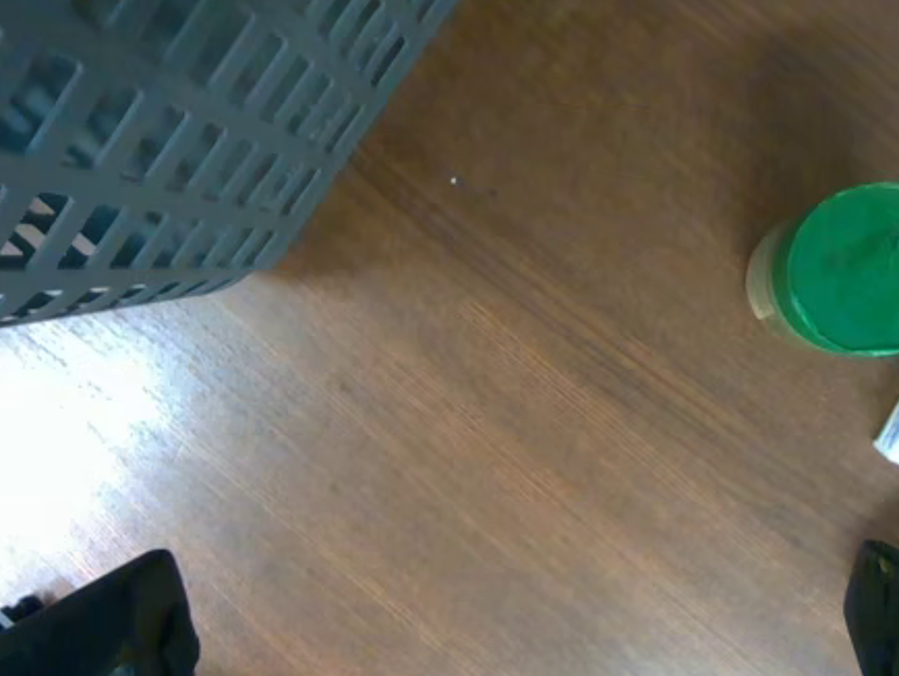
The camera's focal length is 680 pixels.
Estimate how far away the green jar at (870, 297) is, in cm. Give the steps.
Actual size ~ 6.3 cm
Opposite edges: (823, 201), (898, 352)
Size in pixels = sqrt((898 - 823)**2 + (352 - 201)**2) = 169 px
Distance = focal length * actual size / size in pixels = 680 * 6.3 / 169 = 25.3 cm
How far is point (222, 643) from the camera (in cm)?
39.0
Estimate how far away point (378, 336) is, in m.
0.37
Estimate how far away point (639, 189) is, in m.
0.35
